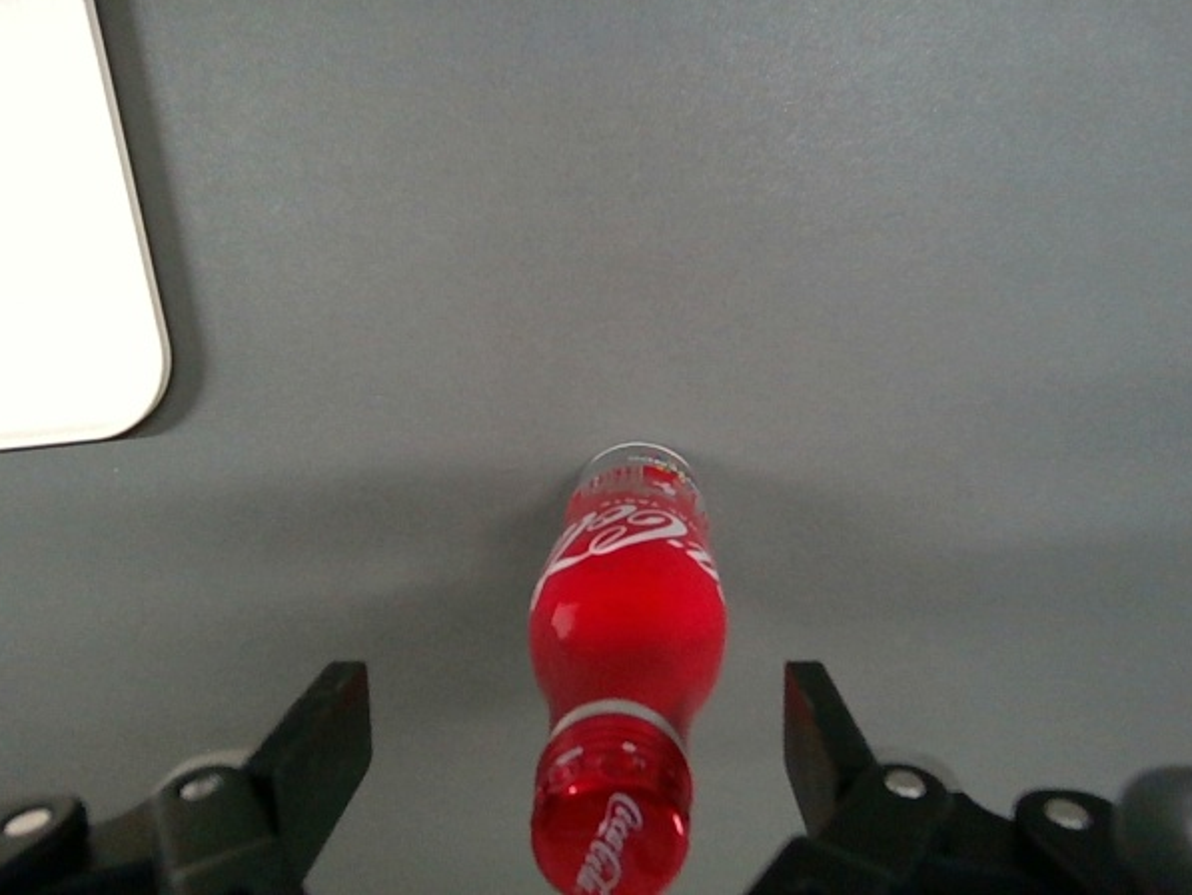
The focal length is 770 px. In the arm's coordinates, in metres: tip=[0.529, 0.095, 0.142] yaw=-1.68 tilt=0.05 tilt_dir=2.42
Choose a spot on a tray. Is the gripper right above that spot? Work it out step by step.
Tray: pixel (56, 236)
Going straight down, the gripper lands at: (567, 681)
Error right in the image ≈ -0.196 m
Error up in the image ≈ 0.100 m
Image right, in the arm's axes = (cos(yaw), sin(yaw)) = (cos(-1.68), sin(-1.68)) = (-0.109, -0.994)
Image up, in the arm's axes = (-sin(yaw), cos(yaw)) = (0.994, -0.109)
Move = error right × image right + error up × image up = -0.196 × (-0.109, -0.994) + 0.100 × (0.994, -0.109) = (0.121, 0.184) m
Target = tip + move = (0.529, 0.095) + (0.121, 0.184) = (0.650, 0.279) m
Distance to move = √(0.121² + 0.184²) = 0.220 m
Lined up (within 0.02 m)? 0.220 ≥ 0.02, so no
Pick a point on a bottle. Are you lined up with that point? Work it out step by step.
Bottle: pixel (629, 626)
Going straight down, the gripper lands at: (567, 681)
Error right in the image ≈ 0.012 m
Error up in the image ≈ 0.008 m
Image right, in the arm's axes = (cos(yaw), sin(yaw)) = (cos(-1.68), sin(-1.68)) = (-0.109, -0.994)
Image up, in the arm's axes = (-sin(yaw), cos(yaw)) = (0.994, -0.109)
Move = error right × image right + error up × image up = 0.012 × (-0.109, -0.994) + 0.008 × (0.994, -0.109) = (0.007, -0.013) m
Target = tip + move = (0.529, 0.095) + (0.007, -0.013) = (0.536, 0.082) m
Distance to move = √(0.007² + (-0.013)²) = 0.015 m
Lined up (within 0.02 m)? 0.015 < 0.02, so yes
